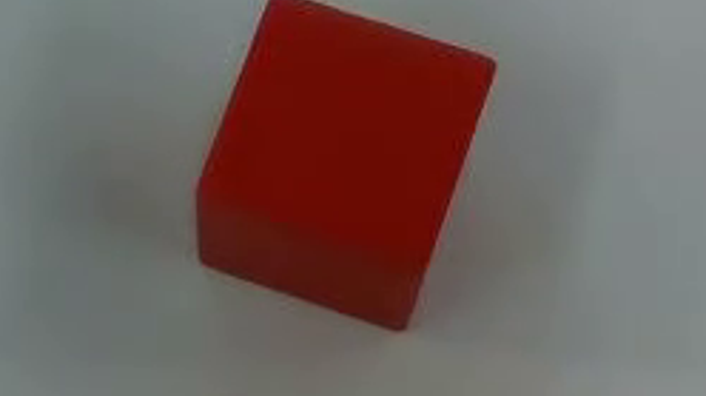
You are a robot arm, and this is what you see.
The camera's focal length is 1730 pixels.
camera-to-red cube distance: 13.6 inches
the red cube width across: 1.9 inches
